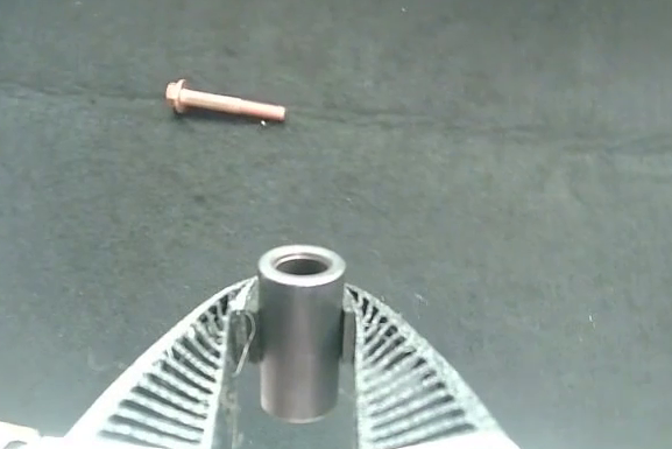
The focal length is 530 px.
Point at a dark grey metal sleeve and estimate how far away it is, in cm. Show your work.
Pixel: (302, 344)
Edge pixels: (302, 245), (302, 422)
Size in pixels = 422 - 245 = 177 px
Actual size ≈ 4.3 cm
Depth = focal length · actual size / size in pixels = 530 · 4.3 / 177 = 12.9 cm
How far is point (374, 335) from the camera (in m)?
0.112
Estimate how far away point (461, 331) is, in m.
0.294
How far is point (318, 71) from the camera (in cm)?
36.1
